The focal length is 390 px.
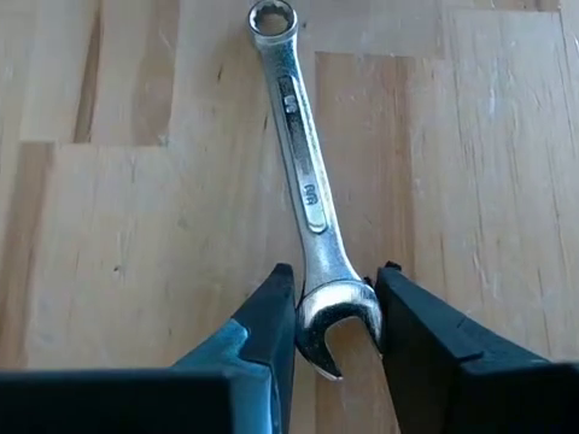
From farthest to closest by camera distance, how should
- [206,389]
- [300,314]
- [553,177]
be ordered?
1. [553,177]
2. [300,314]
3. [206,389]

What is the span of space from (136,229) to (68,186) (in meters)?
0.021

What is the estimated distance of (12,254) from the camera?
9.6 cm

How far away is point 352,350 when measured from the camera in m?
0.095

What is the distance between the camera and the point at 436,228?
0.338 ft

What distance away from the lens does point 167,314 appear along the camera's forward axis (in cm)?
9.6

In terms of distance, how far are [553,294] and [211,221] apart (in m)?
0.093

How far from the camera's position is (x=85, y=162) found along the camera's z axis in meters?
0.102

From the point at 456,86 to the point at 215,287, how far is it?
0.087m

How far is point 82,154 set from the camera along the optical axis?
102 mm

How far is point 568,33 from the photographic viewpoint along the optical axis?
0.379ft

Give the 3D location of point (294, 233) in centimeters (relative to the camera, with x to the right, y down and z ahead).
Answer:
(0.2, 0.4, 10.0)

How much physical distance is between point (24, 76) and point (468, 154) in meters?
0.121

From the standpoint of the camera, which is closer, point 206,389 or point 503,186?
point 206,389

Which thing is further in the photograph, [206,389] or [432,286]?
[432,286]

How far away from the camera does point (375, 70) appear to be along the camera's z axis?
0.357 feet

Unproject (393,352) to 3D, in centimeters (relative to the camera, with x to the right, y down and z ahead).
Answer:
(2.2, 2.9, 8.2)

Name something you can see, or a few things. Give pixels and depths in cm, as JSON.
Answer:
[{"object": "table", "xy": [534, 181], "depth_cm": 10.7}, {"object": "wrench", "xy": [305, 192], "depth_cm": 9.7}]
